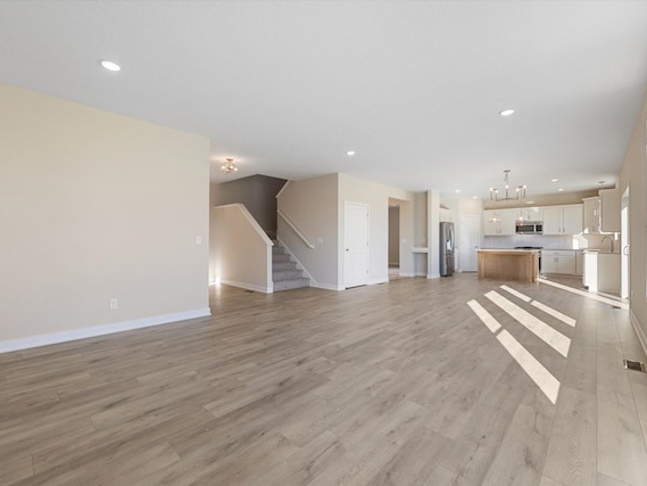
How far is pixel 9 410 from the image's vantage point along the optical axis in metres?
2.11

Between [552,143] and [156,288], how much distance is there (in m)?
6.33

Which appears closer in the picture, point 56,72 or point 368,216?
point 56,72

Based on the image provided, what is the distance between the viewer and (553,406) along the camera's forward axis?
6.56 ft

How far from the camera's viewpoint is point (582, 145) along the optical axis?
4.67 m

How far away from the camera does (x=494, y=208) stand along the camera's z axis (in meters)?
10.8

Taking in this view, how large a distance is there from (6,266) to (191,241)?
1886 millimetres

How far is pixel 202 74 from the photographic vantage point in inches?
113

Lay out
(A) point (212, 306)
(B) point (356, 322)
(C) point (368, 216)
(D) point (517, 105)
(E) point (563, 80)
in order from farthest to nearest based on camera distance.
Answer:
(C) point (368, 216) > (A) point (212, 306) > (B) point (356, 322) > (D) point (517, 105) > (E) point (563, 80)

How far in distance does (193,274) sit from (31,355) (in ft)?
6.17

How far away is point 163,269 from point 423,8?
4.14 m

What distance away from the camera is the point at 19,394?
232 cm

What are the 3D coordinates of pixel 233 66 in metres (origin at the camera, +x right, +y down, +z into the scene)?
(-0.81, -1.59, 2.73)

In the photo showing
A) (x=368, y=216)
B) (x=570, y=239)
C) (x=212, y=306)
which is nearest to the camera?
(x=212, y=306)

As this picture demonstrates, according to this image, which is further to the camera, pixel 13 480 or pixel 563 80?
pixel 563 80

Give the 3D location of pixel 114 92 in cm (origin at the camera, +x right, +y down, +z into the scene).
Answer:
(-223, -160, 325)

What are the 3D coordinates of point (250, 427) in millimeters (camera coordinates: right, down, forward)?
(-445, 1136, 1850)

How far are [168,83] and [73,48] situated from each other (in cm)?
73

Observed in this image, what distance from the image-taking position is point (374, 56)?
2.53m

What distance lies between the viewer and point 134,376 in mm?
2602

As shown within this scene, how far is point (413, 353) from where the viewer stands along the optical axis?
2998 mm

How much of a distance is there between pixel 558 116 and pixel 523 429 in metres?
3.69
